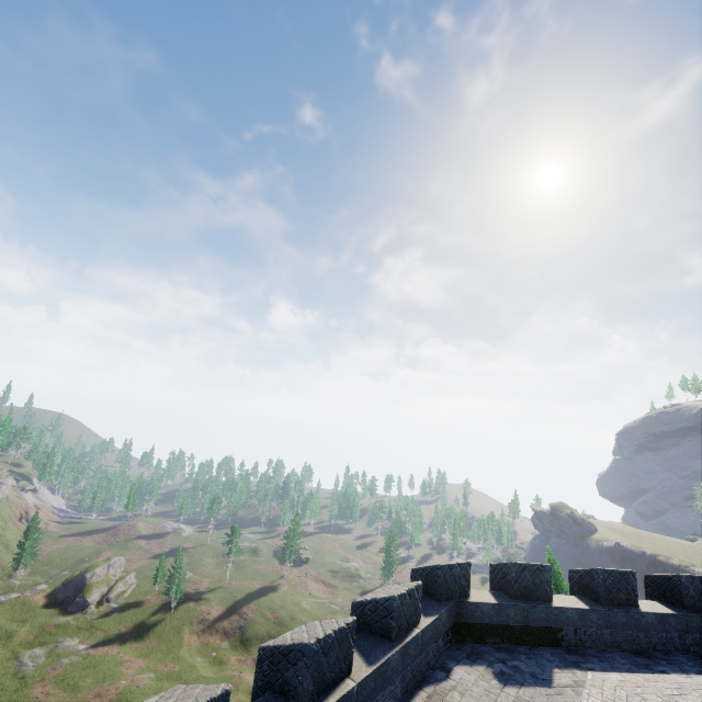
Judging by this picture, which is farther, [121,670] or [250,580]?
[250,580]

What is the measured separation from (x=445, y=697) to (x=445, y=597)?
2554 millimetres

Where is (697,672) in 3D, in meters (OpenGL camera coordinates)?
(9.64, -8.97, -9.78)

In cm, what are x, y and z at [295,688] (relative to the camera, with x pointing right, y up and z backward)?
(-91, -554, -577)

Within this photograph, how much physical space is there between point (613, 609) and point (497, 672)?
192 inches

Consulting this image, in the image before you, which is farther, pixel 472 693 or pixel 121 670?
pixel 121 670

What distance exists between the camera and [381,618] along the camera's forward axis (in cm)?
806

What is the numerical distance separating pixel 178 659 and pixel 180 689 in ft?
221

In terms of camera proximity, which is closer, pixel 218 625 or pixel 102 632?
pixel 102 632

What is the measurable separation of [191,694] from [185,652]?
70.4 metres

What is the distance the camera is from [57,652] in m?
48.9

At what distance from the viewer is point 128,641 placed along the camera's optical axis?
5419 centimetres

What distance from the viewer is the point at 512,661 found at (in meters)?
9.39

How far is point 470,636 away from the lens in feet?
33.2

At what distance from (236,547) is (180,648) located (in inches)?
801

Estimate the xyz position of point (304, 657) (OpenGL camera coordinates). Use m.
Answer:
(-0.77, -5.08, -5.82)

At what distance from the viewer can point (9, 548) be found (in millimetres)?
73188

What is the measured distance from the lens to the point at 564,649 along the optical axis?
405 inches

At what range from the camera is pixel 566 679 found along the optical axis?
29.1 feet

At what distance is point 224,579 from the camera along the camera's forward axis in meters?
76.7

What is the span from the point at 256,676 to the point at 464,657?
6.13m

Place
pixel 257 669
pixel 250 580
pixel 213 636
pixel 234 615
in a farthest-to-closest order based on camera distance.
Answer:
pixel 250 580, pixel 234 615, pixel 213 636, pixel 257 669

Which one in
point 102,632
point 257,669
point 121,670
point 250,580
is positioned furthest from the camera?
point 250,580
